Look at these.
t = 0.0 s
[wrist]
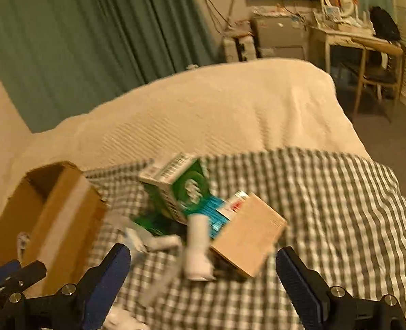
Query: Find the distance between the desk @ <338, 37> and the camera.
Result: Close to 1.298 m.
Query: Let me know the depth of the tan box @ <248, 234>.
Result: 0.269 m from the camera.
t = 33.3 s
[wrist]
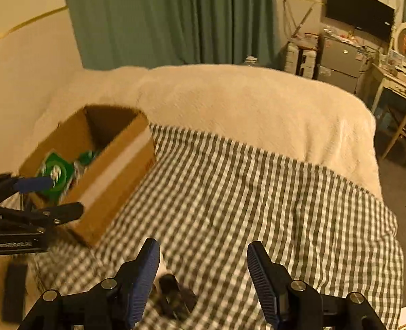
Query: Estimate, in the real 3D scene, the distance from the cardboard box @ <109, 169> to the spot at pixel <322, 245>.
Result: Just about 0.413 m.
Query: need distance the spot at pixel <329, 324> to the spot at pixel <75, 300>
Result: Approximately 0.107 m.
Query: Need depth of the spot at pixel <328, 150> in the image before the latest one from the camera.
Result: About 0.375 m.
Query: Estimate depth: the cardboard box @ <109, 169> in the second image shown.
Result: It's 0.350 m away.
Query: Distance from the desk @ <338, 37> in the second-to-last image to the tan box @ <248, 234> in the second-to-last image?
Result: roughly 1.966 m
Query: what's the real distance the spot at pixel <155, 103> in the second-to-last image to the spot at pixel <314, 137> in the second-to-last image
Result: I get 0.418 m.
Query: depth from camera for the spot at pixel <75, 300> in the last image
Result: The camera is 0.062 m from the spot at pixel <75, 300> in the last image.
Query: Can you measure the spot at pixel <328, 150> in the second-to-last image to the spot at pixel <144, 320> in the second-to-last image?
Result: About 0.459 m.
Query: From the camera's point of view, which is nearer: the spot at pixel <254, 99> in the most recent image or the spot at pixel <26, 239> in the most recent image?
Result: The spot at pixel <26, 239> in the most recent image sits closer.
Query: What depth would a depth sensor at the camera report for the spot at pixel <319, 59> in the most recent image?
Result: Approximately 1.497 m.
